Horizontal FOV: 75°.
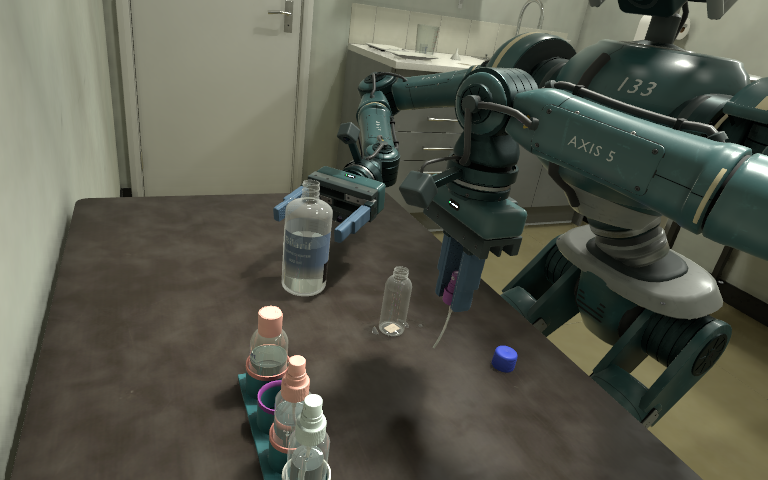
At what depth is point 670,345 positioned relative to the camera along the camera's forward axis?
83.9cm

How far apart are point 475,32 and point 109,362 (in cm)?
293.3

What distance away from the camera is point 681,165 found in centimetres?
34.9

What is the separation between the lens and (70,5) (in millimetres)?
1115

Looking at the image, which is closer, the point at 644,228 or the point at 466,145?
the point at 466,145

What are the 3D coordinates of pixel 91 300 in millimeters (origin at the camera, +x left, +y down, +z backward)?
(371, 77, -640)

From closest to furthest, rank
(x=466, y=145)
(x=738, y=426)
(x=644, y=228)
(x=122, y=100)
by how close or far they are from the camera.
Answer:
(x=466, y=145)
(x=644, y=228)
(x=738, y=426)
(x=122, y=100)

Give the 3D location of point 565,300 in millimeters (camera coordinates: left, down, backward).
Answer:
(-371, 124, -1031)

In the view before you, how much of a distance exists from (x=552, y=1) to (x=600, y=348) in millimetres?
2205

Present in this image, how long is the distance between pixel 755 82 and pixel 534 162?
7.799 ft

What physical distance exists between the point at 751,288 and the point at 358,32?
7.781 feet

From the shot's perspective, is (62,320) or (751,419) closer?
(62,320)

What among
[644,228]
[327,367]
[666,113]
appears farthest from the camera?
[644,228]

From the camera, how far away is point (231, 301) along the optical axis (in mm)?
680

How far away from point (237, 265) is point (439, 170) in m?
1.98

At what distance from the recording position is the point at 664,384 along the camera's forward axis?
80.6 centimetres

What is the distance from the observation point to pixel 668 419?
1.72 meters

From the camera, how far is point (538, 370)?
2.082 ft

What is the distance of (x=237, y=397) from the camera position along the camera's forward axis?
526mm

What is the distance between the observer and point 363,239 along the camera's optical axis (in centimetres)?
90.8

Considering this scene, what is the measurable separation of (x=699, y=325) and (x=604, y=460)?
1.416 ft

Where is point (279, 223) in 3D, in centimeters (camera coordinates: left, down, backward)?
(19.1, -3.0, -92.1)

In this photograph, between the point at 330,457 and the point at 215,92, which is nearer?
the point at 330,457
